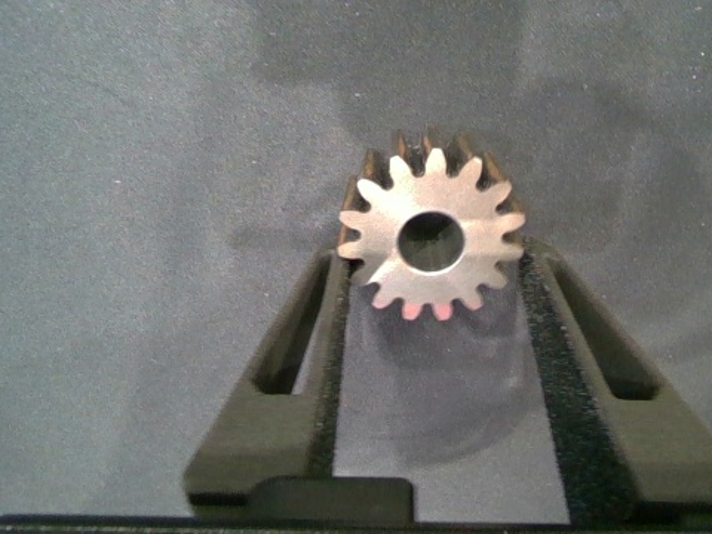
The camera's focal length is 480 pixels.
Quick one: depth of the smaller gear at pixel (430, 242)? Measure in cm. Roughly 12.4 cm from the viewpoint.
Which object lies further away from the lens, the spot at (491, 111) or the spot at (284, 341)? The more distant is the spot at (491, 111).
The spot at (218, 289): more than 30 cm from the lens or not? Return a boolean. false
